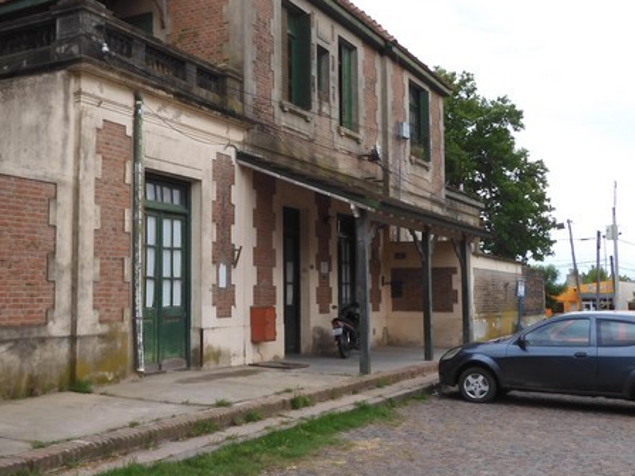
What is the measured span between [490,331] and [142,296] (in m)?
13.7

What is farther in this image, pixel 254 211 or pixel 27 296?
pixel 254 211

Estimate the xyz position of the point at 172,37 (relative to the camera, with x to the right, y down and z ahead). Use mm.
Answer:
(-2629, -3641, 14500)

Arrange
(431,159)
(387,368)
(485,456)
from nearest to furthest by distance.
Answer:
(485,456), (387,368), (431,159)

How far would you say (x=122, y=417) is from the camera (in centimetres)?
807

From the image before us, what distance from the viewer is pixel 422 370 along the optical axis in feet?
47.2

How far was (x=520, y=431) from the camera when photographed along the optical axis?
9.56m

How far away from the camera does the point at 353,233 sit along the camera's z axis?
18.8 m

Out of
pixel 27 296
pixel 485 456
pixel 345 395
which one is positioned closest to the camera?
pixel 485 456

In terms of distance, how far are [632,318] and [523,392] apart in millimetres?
2419

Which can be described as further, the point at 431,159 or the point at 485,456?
the point at 431,159

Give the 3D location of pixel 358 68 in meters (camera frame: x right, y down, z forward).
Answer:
(0.93, -3.90, 18.85)

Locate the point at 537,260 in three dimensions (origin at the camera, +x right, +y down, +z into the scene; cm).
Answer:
(1116, 114, 4310)

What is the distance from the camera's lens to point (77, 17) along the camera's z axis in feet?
33.8

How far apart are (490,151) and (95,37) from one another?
32.4 meters

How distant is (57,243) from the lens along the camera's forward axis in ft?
32.4

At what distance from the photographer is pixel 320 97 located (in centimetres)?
1702

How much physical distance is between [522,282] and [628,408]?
14.1 m

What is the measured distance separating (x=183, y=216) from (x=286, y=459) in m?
6.03

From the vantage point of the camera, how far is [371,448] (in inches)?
325

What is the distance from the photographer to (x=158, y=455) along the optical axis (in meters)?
6.98

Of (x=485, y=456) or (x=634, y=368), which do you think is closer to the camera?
(x=485, y=456)

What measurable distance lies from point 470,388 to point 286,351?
15.7 ft
